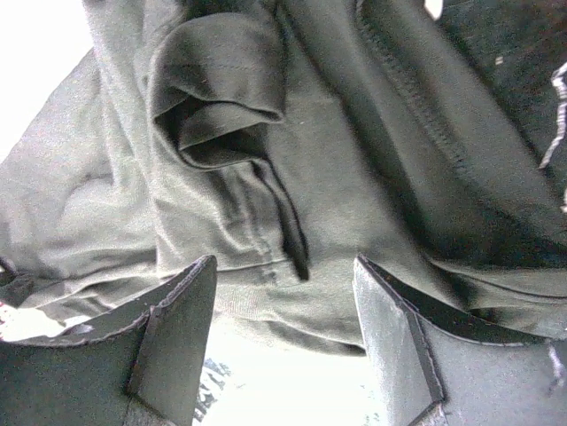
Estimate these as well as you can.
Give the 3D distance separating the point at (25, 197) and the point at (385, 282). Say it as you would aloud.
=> Thirty-seven centimetres.
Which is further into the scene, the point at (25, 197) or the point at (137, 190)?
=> The point at (25, 197).
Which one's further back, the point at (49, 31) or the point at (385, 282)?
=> The point at (49, 31).
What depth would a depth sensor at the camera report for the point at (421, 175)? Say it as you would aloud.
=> Thirteen centimetres.
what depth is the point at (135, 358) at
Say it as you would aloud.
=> Seven centimetres.
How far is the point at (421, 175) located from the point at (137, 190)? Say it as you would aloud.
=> Eighteen centimetres.
